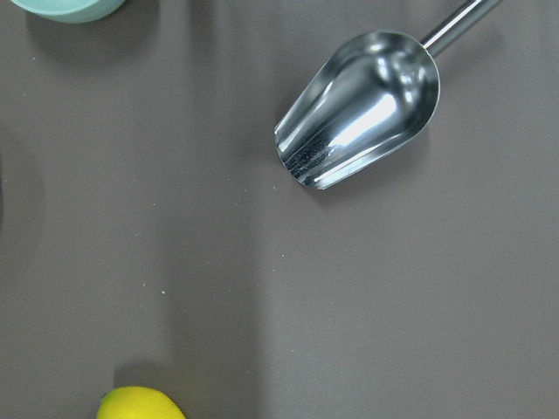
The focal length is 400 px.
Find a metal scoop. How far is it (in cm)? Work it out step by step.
Position in the image: (371, 98)
Opposite edges: (349, 41), (429, 120)
Size in the image = √((429 − 349)² + (120 − 41)²) = 112 px
Physical size ≈ 9.1 cm
Depth = focal length × physical size ÷ size in the image = 400 × 9.1 ÷ 112 = 32.5 cm
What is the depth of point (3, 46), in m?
0.397
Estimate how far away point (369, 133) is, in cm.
34.0
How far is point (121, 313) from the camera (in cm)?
38.1
